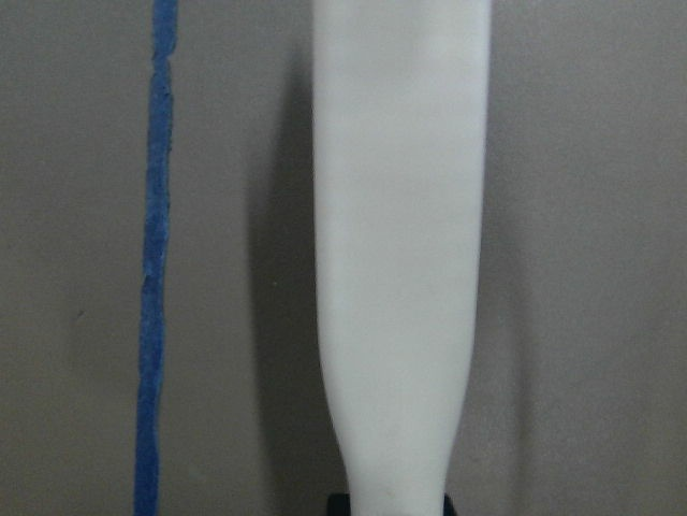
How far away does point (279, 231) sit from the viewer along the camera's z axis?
0.197 m

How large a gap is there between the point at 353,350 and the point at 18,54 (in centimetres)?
18.4

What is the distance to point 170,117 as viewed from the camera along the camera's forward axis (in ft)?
0.642

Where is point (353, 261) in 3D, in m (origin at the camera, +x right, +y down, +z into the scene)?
(0.002, 0.001, 0.114)

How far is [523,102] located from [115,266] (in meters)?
0.174

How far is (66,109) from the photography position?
0.643 feet

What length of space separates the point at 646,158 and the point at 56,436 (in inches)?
10.22

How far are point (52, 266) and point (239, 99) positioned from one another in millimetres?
100

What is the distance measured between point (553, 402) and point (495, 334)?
0.036m

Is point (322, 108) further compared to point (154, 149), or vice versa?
point (154, 149)

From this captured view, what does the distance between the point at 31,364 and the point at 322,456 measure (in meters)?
0.122

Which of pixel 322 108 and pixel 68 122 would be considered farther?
pixel 68 122

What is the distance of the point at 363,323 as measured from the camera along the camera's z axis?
11.5 cm

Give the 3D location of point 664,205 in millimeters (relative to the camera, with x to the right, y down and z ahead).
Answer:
(127, -20, 196)

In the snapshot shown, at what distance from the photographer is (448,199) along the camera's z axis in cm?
11.2

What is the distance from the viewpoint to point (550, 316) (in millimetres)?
197

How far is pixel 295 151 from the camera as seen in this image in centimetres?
19.6

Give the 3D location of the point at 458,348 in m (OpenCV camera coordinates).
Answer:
(0.027, 0.022, 0.118)

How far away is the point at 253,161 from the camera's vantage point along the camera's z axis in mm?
196

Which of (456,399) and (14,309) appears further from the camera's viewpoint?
(14,309)

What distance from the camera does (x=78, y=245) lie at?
0.197 meters
